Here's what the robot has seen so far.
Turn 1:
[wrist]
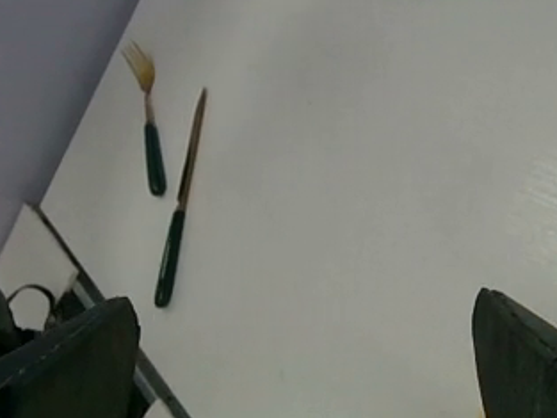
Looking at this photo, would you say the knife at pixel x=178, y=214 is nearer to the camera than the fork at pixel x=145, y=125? yes
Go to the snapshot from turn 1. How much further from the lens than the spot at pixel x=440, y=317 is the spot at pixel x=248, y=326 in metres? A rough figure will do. approx. 0.12 m
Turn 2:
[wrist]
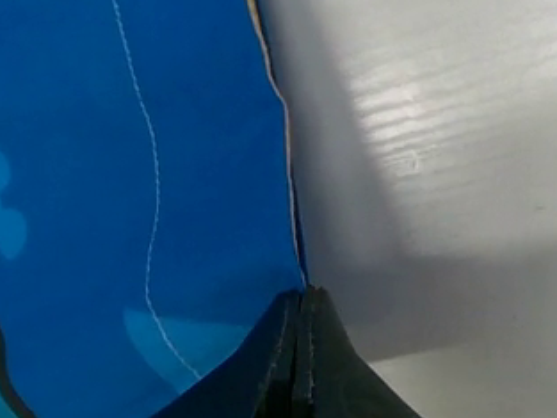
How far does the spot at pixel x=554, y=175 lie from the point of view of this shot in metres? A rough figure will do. approx. 0.15 m
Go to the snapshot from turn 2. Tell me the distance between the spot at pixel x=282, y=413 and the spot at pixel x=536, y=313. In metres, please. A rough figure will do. approx. 0.09 m
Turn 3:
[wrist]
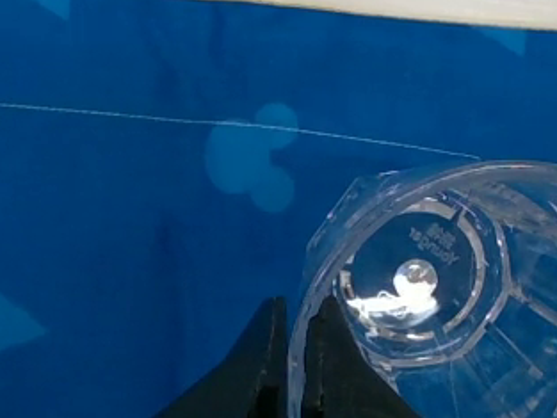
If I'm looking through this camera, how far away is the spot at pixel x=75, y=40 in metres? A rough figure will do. approx. 0.24 m
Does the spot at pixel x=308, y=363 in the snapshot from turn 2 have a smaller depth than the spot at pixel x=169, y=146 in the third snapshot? yes
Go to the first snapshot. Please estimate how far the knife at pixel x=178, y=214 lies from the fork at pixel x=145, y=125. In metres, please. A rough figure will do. approx. 0.14 m
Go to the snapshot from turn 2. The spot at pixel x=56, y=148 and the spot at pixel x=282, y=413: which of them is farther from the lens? the spot at pixel x=56, y=148
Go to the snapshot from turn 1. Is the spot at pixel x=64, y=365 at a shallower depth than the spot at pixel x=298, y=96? yes
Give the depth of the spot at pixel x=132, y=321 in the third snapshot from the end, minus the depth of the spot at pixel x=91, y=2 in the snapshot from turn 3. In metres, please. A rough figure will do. -0.09 m
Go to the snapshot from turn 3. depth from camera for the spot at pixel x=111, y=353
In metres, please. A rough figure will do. approx. 0.24 m
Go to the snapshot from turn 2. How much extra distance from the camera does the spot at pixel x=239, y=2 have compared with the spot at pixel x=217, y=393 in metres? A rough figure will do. approx. 0.08 m
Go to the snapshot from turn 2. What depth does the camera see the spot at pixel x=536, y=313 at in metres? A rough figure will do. approx. 0.16 m
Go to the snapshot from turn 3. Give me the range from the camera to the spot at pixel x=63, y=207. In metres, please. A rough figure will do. approx. 0.24 m
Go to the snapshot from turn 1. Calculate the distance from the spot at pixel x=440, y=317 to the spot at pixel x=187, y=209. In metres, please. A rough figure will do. approx. 0.28 m
